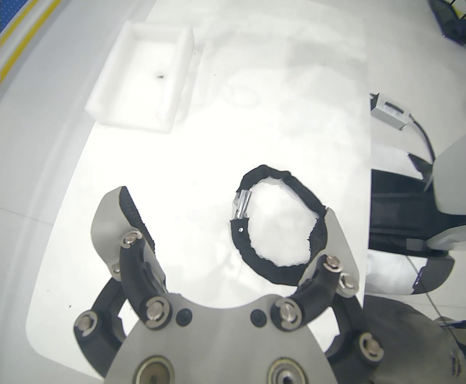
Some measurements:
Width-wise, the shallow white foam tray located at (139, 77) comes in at 7 inches.
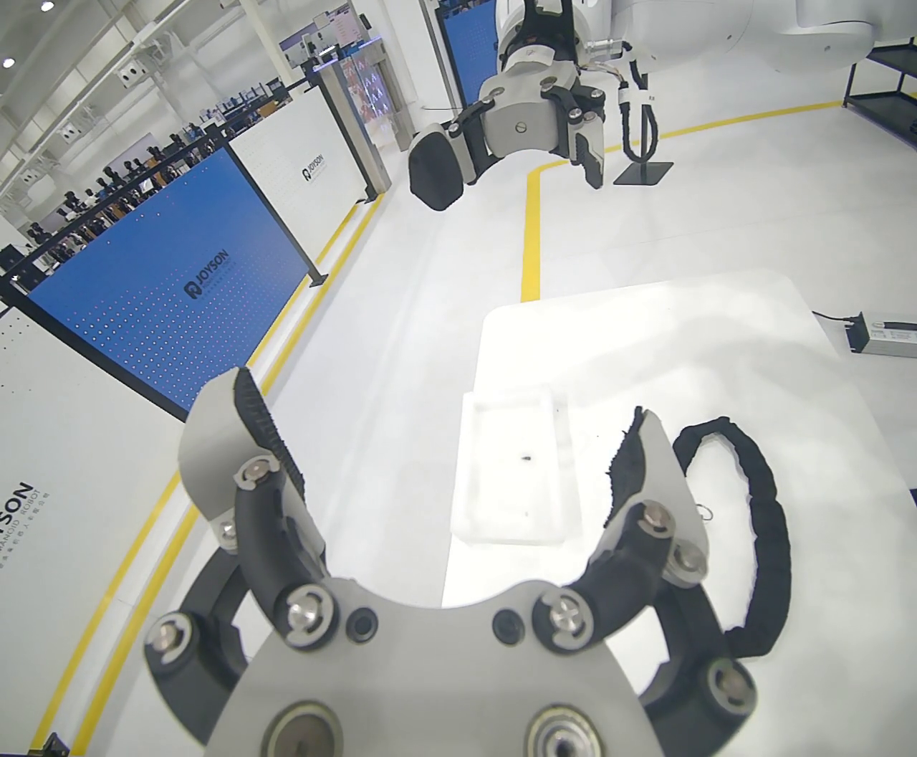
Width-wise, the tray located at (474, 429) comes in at 7 inches.
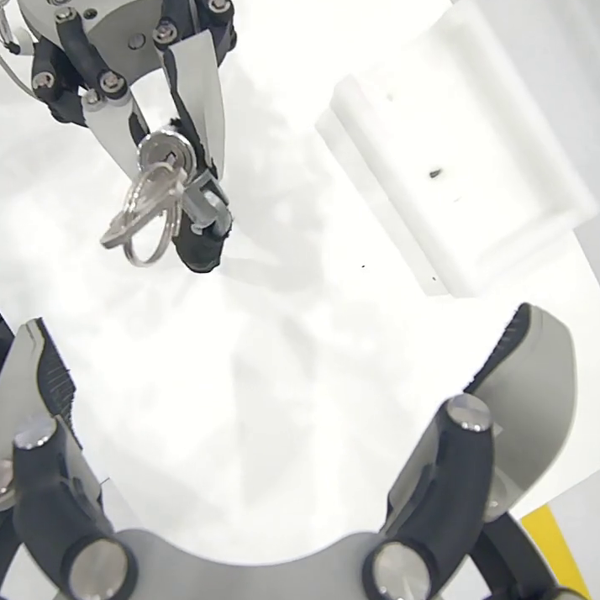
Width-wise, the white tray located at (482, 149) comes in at 8 inches.
